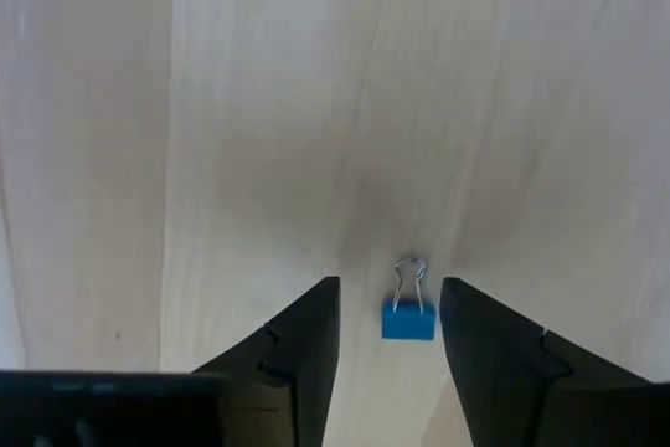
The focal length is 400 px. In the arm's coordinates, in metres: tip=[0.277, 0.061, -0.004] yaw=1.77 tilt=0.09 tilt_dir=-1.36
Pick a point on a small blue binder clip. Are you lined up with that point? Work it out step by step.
Small blue binder clip: at (410, 314)
Going straight down, the gripper lands at: (392, 274)
Offset right in the image ≈ 0.006 m
Offset up in the image ≈ -0.012 m
Image right, in the arm's axes = (cos(yaw), sin(yaw)) = (cos(1.77), sin(1.77)) = (-0.198, 0.980)
Image up, in the arm's axes = (-sin(yaw), cos(yaw)) = (-0.980, -0.198)
Move = offset right × image right + offset up × image up = 0.006 × (-0.198, 0.980) + (-0.012) × (-0.980, -0.198) = (0.011, 0.008) m
New position = tip + move = (0.277, 0.061) + (0.011, 0.008) = (0.288, 0.069) m
Length of the move = √(0.011² + 0.008²) = 0.014 m
Lined up (within 0.02 m)? 0.014 < 0.02, so yes
